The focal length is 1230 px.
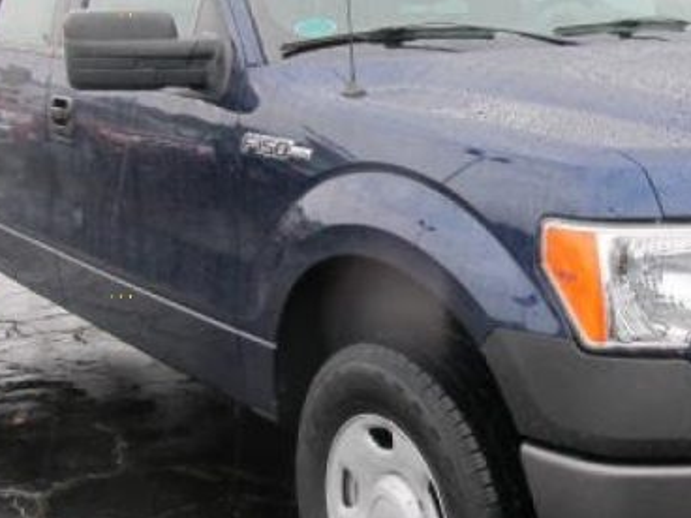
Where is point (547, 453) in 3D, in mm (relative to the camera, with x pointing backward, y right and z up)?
(-2316, 382, -368)

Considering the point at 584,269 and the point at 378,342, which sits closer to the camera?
the point at 584,269

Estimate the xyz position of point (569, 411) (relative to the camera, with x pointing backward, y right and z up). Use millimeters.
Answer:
(-2259, 415, -284)

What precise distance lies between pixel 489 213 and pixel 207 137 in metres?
1.21

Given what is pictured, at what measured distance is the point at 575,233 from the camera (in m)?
2.25

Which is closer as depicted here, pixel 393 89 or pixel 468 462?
pixel 468 462

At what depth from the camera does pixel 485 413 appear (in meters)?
2.49

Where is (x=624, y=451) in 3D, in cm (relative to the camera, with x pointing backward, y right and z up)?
(-223, 51, -35)

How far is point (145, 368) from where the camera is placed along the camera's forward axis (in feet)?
18.6

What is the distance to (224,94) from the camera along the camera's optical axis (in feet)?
10.9

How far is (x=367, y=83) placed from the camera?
302 centimetres

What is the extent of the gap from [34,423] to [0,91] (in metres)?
1.29

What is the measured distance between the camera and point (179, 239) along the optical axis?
11.8 ft

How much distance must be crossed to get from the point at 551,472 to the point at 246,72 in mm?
1476

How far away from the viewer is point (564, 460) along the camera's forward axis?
89.9 inches

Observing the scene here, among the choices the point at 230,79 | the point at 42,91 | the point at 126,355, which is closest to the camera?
the point at 230,79

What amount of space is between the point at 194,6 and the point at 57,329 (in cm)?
326

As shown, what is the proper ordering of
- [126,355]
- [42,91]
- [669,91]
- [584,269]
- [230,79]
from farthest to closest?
[126,355] → [42,91] → [230,79] → [669,91] → [584,269]

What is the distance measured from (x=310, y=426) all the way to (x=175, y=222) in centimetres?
93

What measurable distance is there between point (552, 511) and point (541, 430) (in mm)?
152

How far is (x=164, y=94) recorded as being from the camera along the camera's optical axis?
3627 mm

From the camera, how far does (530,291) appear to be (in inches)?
90.9

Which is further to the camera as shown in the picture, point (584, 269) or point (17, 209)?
point (17, 209)
